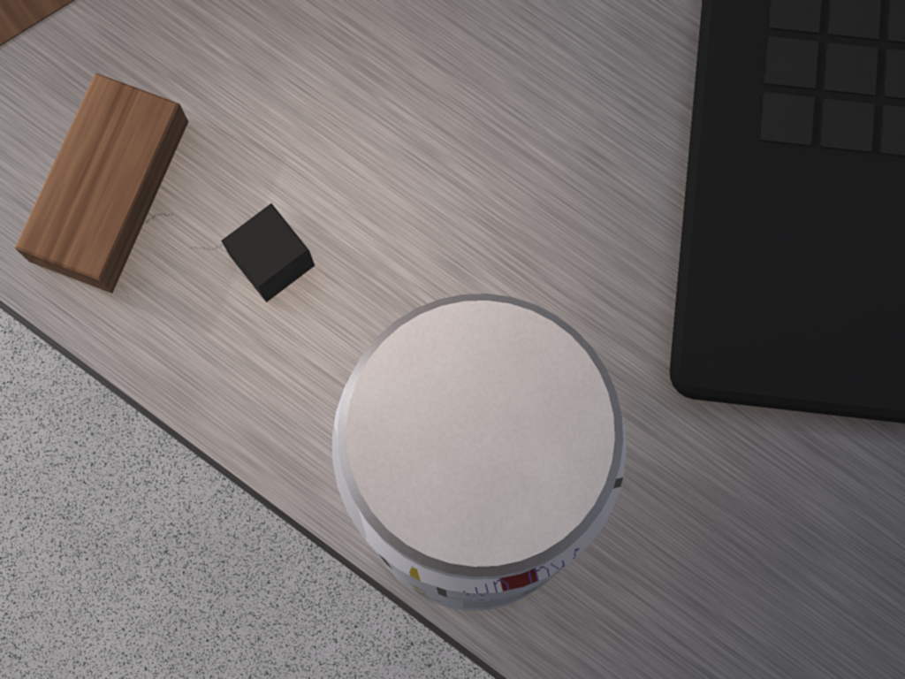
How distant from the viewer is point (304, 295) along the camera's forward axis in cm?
47.8

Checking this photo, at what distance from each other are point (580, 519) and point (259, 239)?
0.610 ft

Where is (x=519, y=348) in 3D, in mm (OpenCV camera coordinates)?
(14, 2, 318)

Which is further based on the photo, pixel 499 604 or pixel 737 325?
pixel 737 325

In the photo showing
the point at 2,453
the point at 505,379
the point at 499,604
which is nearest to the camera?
the point at 505,379

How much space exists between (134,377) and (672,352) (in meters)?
0.168

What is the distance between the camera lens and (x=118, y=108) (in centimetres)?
47.2

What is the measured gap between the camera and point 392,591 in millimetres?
459

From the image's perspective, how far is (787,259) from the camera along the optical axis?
1.534ft

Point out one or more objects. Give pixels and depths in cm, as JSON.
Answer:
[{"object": "block", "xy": [102, 183], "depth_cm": 46.7}, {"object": "cube", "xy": [269, 252], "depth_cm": 46.1}]

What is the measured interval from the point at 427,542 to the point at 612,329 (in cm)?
18.0

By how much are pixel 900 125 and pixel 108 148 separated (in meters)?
0.249

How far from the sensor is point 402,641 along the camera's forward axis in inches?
46.05

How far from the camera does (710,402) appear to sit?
18.52 inches

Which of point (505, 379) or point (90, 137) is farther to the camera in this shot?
point (90, 137)

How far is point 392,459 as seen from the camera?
31.4 cm

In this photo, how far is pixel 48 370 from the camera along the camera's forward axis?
47.82 inches

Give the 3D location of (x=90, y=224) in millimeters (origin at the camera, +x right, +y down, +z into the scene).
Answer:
(-112, -36, 464)
